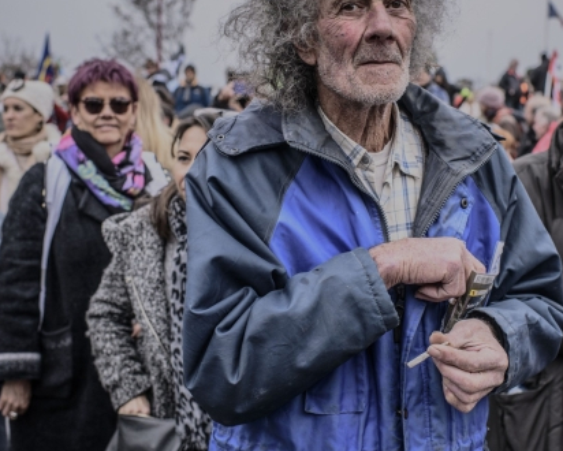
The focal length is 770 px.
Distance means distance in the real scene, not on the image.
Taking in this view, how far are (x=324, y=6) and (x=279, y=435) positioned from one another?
1.14 meters

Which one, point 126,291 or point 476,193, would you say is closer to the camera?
point 476,193

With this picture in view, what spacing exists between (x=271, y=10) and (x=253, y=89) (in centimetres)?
24

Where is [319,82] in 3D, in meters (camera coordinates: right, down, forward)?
(0.11, -0.41, 2.18)

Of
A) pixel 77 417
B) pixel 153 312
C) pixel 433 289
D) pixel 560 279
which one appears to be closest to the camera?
pixel 433 289

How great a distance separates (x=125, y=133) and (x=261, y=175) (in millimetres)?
2219

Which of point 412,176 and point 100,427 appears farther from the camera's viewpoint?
point 100,427

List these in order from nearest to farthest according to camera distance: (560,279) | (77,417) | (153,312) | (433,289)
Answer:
1. (433,289)
2. (560,279)
3. (153,312)
4. (77,417)

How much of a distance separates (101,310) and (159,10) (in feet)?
70.3

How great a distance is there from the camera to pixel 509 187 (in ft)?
6.83

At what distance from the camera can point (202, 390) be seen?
1.83 metres

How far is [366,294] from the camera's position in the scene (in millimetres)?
1704

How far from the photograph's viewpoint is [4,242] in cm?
348

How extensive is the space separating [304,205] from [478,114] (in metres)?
9.61

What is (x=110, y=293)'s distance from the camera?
9.99 ft

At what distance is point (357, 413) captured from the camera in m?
1.83

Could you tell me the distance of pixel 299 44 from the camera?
2.16 metres

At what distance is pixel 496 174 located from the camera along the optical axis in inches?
81.1

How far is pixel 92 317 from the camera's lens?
10.0 ft

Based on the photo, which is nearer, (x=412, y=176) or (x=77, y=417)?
(x=412, y=176)

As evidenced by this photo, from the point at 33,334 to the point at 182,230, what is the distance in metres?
1.05

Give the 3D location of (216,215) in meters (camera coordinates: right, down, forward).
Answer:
(-0.16, -0.03, 1.89)

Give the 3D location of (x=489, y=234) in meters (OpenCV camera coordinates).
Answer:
(0.55, 0.02, 1.99)
